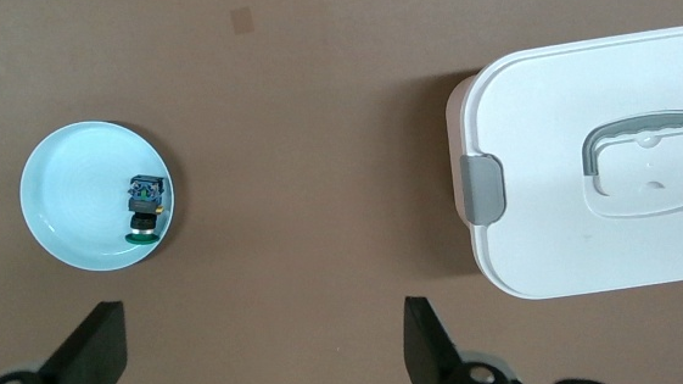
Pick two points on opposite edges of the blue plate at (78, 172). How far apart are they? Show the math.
Actual size ≈ 18.1 cm
Edge pixels: (96, 122), (96, 270)
Apparent size = 270 - 122 = 148 px
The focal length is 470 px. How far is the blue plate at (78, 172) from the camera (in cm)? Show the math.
Depth = focal length * actual size / apparent size = 470 * 18.1 / 148 = 57.5 cm
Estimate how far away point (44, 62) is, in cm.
56.1
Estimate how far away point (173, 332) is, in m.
0.604
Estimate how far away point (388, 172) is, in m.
0.583
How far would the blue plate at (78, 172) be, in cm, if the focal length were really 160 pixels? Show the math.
Depth = focal length * actual size / apparent size = 160 * 18.1 / 148 = 19.6 cm
